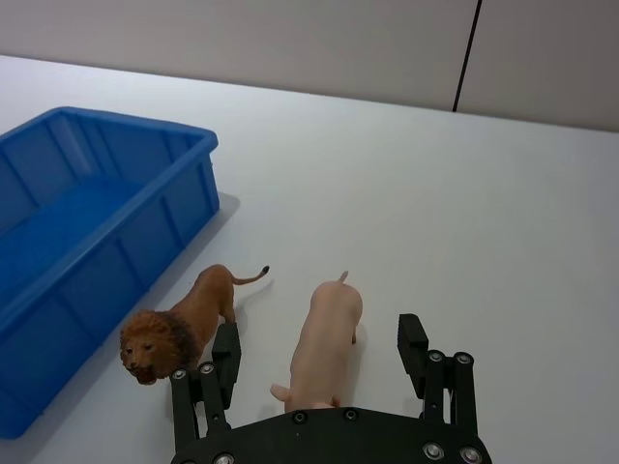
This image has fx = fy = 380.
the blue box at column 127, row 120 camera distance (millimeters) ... 332
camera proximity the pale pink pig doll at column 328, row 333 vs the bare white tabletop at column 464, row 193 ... pale pink pig doll
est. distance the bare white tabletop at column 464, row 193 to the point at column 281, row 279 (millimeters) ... 191
